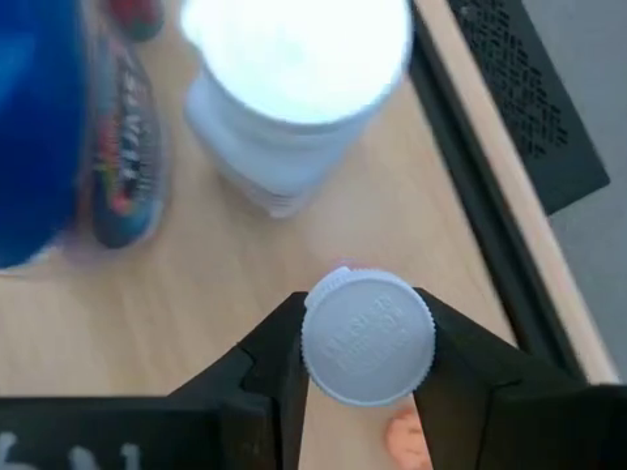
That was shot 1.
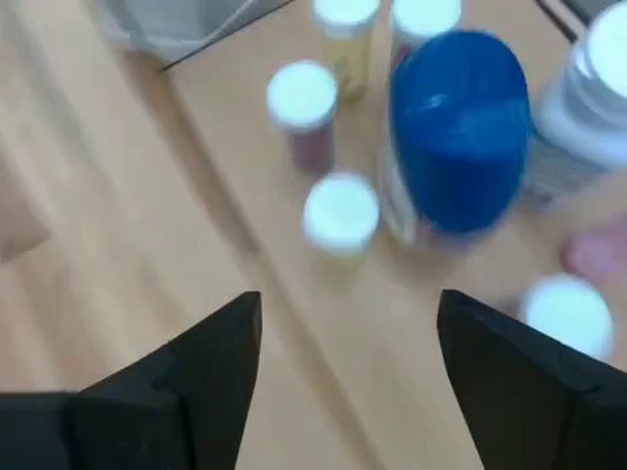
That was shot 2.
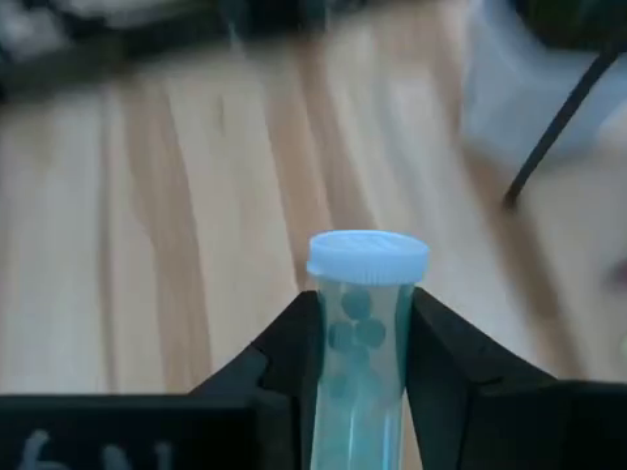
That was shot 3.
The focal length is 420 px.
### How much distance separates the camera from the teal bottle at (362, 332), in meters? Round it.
0.10

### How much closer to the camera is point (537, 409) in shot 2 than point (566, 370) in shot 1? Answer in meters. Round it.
0.12

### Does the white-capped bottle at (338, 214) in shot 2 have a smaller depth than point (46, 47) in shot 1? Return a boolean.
false

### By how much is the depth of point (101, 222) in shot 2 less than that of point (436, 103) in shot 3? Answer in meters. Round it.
0.15

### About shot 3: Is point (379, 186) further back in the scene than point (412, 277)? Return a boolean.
true

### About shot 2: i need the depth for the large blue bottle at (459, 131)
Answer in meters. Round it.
0.12

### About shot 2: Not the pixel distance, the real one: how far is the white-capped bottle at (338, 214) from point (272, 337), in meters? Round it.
0.12

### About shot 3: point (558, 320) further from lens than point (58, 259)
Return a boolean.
false

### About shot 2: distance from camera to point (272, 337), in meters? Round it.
0.25

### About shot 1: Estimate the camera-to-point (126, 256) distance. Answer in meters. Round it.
0.15

